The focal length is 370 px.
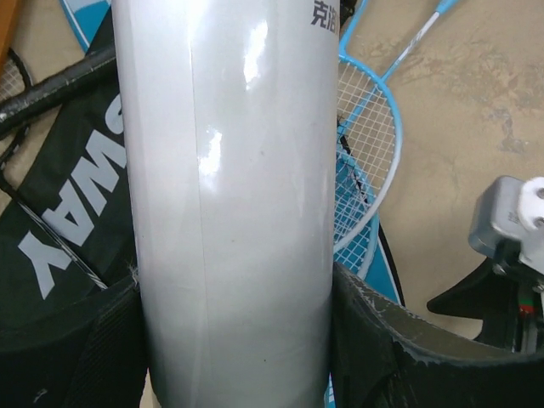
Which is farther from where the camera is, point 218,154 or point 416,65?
point 416,65

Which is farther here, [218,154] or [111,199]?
[111,199]

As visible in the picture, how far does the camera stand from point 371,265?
0.338m

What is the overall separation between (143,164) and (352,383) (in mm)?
86

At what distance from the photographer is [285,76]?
0.085m

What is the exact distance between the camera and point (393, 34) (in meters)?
0.421

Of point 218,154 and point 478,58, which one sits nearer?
point 218,154

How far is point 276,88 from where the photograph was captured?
3.34 inches

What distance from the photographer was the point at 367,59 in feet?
1.344

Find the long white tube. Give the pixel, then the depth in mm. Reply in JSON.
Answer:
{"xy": [227, 170], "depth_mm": 85}

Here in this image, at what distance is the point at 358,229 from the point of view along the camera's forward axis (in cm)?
32.3

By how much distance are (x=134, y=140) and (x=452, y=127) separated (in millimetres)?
391

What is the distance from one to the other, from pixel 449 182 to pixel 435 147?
0.040 m

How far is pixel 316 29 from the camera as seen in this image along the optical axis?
0.290 ft

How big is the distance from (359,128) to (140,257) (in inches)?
12.52

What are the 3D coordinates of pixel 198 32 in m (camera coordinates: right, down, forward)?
(-0.016, -0.037, 0.079)

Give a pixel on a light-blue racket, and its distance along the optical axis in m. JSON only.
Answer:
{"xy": [367, 162], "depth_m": 0.374}

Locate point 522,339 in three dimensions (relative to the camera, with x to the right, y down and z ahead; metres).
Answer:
(0.136, 0.074, 0.197)

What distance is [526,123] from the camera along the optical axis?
40.8cm
